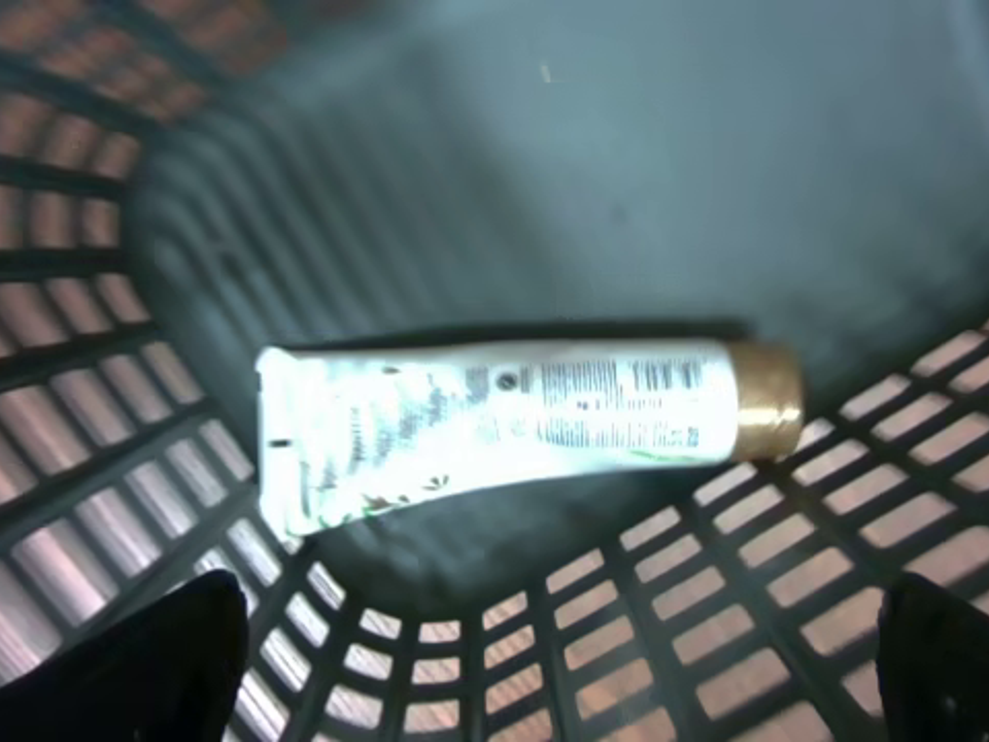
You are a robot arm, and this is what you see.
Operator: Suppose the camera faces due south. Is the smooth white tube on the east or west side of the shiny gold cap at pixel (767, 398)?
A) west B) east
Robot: B
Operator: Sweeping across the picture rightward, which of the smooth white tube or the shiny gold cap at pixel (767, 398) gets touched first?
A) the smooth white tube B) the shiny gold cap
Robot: A
